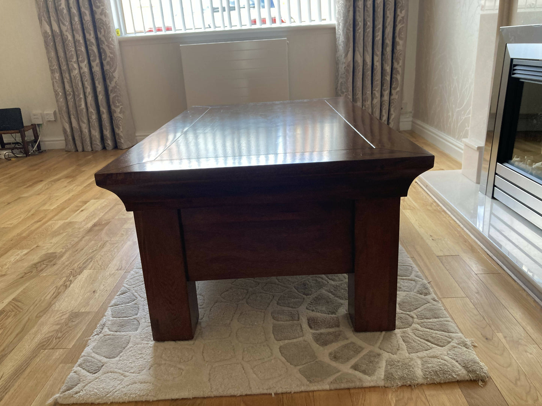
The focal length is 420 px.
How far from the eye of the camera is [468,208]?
1777 mm

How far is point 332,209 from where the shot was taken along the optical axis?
39.9 inches

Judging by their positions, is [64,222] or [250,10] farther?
[250,10]

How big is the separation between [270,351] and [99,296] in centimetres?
64

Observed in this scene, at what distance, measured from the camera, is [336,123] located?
1354mm

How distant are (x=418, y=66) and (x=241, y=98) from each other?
1.43m

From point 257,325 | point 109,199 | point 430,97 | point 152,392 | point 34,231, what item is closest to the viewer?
point 152,392

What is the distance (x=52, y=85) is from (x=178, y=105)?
104 cm

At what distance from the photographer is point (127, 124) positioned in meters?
3.45

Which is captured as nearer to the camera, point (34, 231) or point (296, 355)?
point (296, 355)

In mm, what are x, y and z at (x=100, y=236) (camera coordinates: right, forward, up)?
(-735, 1828, -147)

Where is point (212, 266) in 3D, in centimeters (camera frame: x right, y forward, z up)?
(-15, 107, -16)

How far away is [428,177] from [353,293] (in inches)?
52.1

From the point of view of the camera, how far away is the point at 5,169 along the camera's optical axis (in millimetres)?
3062

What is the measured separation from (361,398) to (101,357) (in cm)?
64

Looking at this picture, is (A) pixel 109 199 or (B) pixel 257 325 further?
(A) pixel 109 199

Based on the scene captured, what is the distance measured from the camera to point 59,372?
1033mm

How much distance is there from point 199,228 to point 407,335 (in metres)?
0.59

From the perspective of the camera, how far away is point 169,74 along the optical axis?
11.3ft

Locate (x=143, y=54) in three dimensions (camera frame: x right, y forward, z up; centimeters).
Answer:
(-103, 341, 120)

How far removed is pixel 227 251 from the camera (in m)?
1.06

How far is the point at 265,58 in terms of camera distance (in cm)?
326

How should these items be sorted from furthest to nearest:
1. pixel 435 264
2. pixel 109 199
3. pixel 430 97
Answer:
pixel 430 97, pixel 109 199, pixel 435 264
